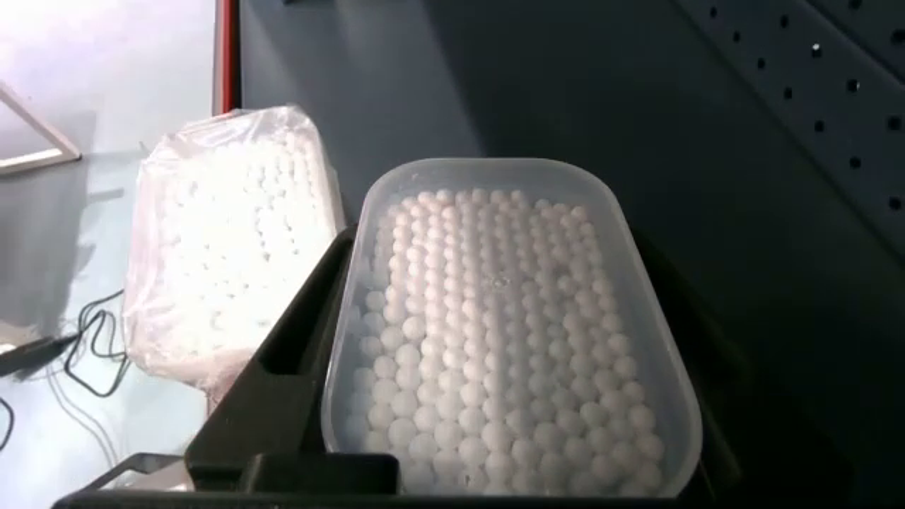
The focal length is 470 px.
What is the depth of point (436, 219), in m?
0.114
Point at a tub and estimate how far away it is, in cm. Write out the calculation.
Location: (212, 262)
Endpoints: (129, 356), (302, 110)
Span in the image = √((302 − 129)² + (356 − 110)²) = 301 px
Actual span ≈ 9.3 cm
Distance = focal length × actual span / span in the image = 470 × 9.3 / 301 = 14.5 cm
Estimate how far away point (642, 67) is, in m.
0.284
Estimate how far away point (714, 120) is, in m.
0.257
